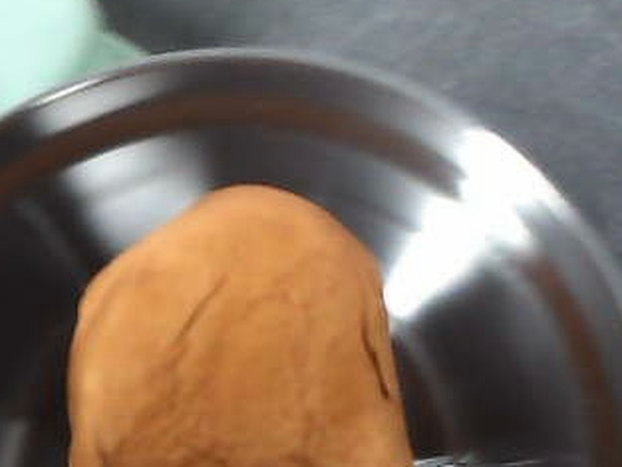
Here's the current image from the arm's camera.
closest to cam between pixel (92, 201) and pixel (213, 265)?
Answer:
pixel (213, 265)
camera to pixel (233, 265) distance pls
Give it in inches. Leave out the unit.
Answer:
5
Find the depth of the steel bowl at pixel (509, 342). Give it in inches. Leave out the unit.
Answer:
7
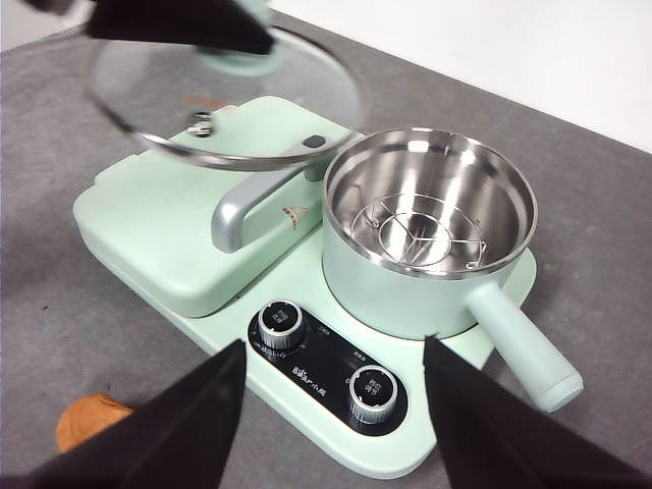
closest to cam between pixel (82, 145) and pixel (249, 29)?
Answer:
pixel (249, 29)
camera to pixel (406, 159) distance pls
Give it in inches. Leave out the unit.
Answer:
16
Find the depth of pixel (441, 202). Give it in inches. Leave out the unit.
Answer:
16
